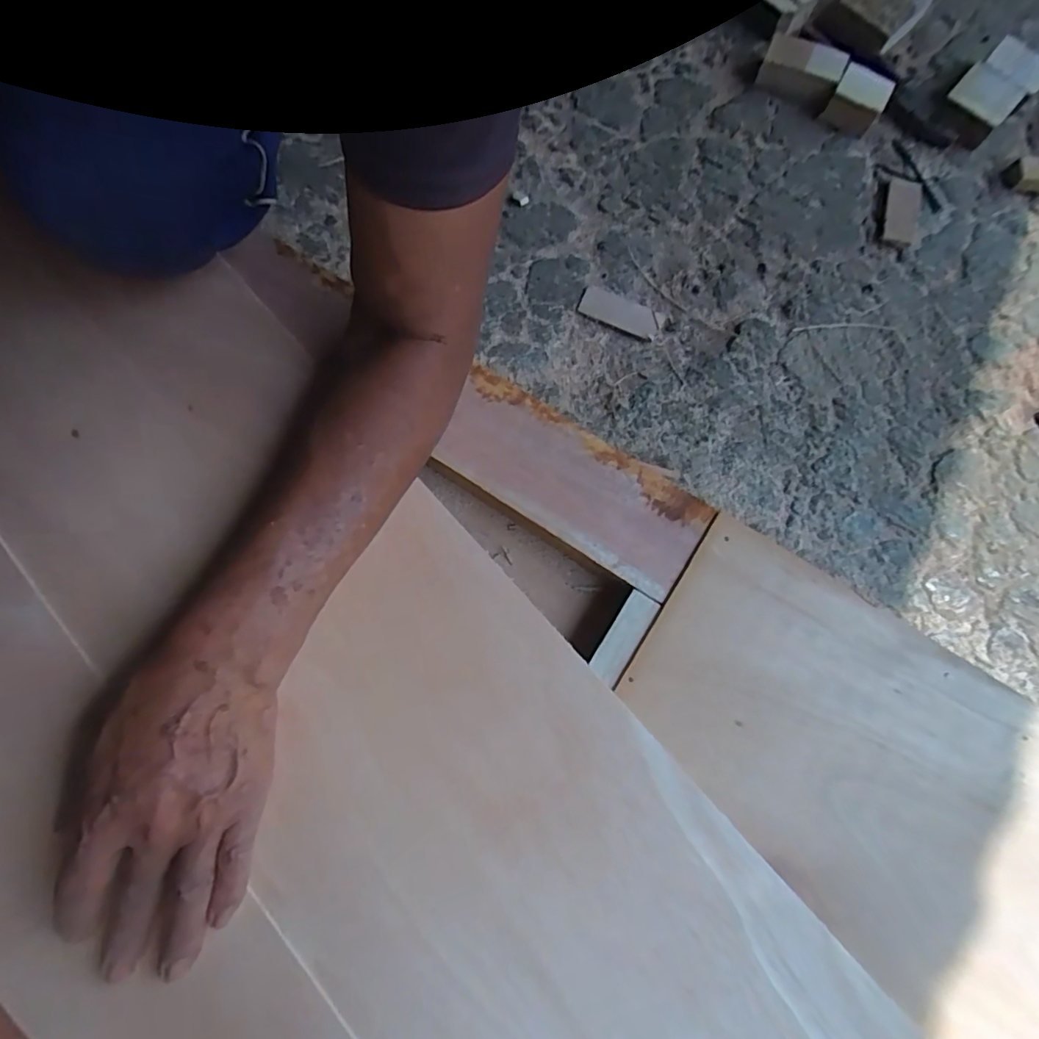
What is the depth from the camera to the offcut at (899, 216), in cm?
56.8
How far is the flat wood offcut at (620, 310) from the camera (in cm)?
53.1
